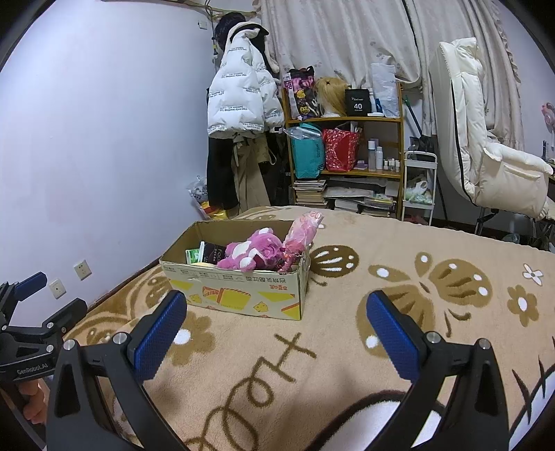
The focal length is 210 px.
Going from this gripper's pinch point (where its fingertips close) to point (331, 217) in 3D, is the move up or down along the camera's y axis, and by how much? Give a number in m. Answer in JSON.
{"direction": "up", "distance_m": 0.078}

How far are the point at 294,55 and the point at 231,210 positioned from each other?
118.7cm

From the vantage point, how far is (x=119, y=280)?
39.60 inches

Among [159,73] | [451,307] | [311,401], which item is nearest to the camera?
[311,401]

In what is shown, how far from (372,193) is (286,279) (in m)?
1.126

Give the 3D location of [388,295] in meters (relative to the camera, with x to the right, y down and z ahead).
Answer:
(0.206, 0.121, 0.343)

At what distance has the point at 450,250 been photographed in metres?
0.412

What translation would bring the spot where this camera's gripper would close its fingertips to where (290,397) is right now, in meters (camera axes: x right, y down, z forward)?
(0.017, 0.178, 0.085)

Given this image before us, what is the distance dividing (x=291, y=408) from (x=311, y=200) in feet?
4.038

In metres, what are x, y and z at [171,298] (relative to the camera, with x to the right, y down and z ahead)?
(-0.052, 0.034, 0.093)

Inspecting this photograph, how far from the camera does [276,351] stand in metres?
0.284

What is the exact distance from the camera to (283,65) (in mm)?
1160

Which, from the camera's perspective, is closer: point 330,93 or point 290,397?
point 290,397

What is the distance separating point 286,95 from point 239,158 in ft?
1.602

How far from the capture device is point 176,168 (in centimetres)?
124.9

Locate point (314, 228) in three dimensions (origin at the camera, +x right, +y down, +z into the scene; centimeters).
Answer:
(5.8, -0.3, 32.3)

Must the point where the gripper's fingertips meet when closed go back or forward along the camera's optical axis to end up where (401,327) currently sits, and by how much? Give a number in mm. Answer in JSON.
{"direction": "back", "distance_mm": 59}

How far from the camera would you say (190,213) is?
1.414 meters

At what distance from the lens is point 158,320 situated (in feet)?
0.248

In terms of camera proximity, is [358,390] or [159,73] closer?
[358,390]

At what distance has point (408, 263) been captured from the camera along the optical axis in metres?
0.409

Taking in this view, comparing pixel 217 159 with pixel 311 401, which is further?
pixel 217 159

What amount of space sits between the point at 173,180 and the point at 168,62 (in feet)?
2.801

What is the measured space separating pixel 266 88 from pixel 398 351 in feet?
4.148

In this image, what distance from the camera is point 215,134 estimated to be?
3.211 ft

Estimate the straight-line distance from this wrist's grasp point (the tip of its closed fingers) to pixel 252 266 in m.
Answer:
0.159

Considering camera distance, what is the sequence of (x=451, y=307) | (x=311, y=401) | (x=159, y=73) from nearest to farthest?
(x=311, y=401)
(x=451, y=307)
(x=159, y=73)
